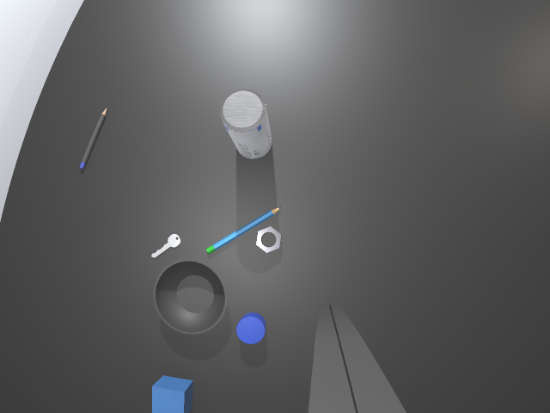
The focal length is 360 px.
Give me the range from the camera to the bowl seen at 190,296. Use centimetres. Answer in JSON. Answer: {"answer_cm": 50.2}
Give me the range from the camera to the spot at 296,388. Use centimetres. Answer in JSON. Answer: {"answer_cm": 48.6}
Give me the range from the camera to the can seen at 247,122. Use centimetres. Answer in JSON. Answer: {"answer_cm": 39.2}
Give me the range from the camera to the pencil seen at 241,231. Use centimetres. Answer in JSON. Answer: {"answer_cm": 50.6}
